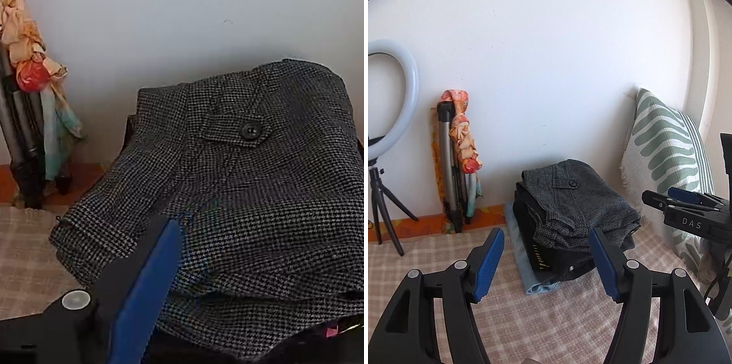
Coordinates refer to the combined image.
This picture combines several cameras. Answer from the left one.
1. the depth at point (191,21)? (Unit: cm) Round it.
About 40 centimetres
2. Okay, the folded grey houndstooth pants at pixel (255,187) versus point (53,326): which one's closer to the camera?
Point (53,326)
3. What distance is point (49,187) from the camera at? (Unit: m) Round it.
About 0.51 metres
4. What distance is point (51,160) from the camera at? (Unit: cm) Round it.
About 46 centimetres
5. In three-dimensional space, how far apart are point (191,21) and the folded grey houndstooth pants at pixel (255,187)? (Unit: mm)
About 214 millimetres
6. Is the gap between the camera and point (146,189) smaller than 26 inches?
Yes
